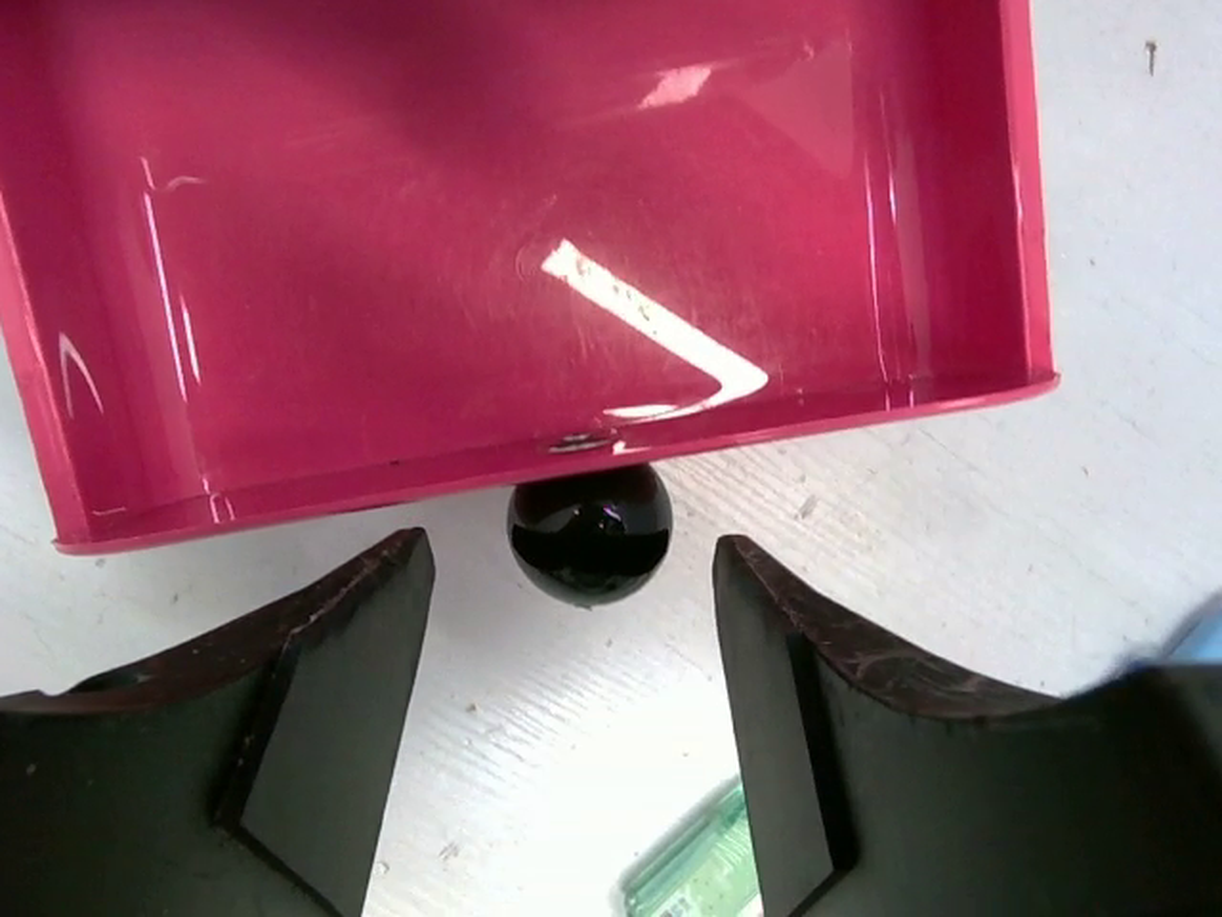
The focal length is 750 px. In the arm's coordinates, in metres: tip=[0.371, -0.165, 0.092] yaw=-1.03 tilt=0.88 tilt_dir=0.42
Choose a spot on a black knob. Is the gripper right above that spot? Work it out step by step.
Black knob: pixel (589, 533)
Going straight down, the gripper lands at: (569, 549)
Offset right in the image ~ 0.003 m
Offset up in the image ~ 0.003 m
Image right, in the arm's axes = (cos(yaw), sin(yaw)) = (cos(-1.03), sin(-1.03)) = (0.515, -0.857)
Image up, in the arm's axes = (-sin(yaw), cos(yaw)) = (0.857, 0.515)
Move = offset right * image right + offset up * image up = 0.003 * (0.515, -0.857) + 0.003 * (0.857, 0.515) = (0.004, -0.001) m
Target = tip + move = (0.371, -0.165) + (0.004, -0.001) = (0.375, -0.166) m
Length of the move = sqrt(0.004**2 + (-0.001)**2) = 0.004 m
Lined up (within 0.02 m)? 0.004 < 0.02, so yes
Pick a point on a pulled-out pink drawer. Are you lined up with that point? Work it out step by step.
Pulled-out pink drawer: pixel (478, 249)
Going straight down, the gripper lands at: (569, 549)
Offset right in the image ~ -0.020 m
Offset up in the image ~ 0.076 m
Image right, in the arm's axes = (cos(yaw), sin(yaw)) = (cos(-1.03), sin(-1.03)) = (0.515, -0.857)
Image up, in the arm's axes = (-sin(yaw), cos(yaw)) = (0.857, 0.515)
Move = offset right * image right + offset up * image up = -0.020 * (0.515, -0.857) + 0.076 * (0.857, 0.515) = (0.055, 0.056) m
Target = tip + move = (0.371, -0.165) + (0.055, 0.056) = (0.426, -0.109) m
Length of the move = sqrt(0.055**2 + 0.056**2) = 0.078 m
Lined up (within 0.02 m)? 0.078 >= 0.02, so no
